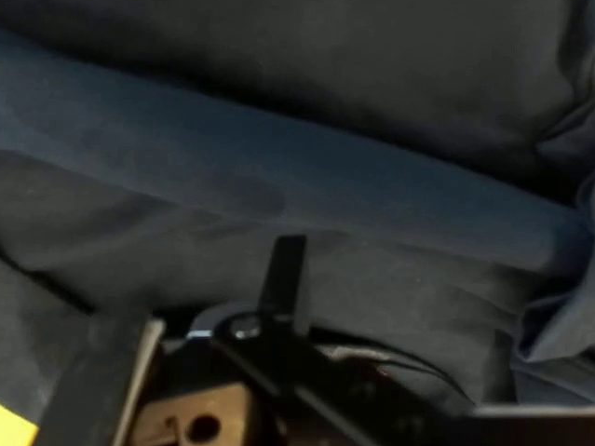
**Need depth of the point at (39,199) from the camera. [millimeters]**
207 millimeters

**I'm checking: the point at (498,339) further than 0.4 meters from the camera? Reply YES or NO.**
NO

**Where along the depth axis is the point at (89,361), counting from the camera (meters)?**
0.109 meters

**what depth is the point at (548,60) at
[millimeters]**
185 millimeters

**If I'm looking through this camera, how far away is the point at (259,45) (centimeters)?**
18.3 centimeters

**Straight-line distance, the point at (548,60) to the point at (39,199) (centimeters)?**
15.1 centimeters

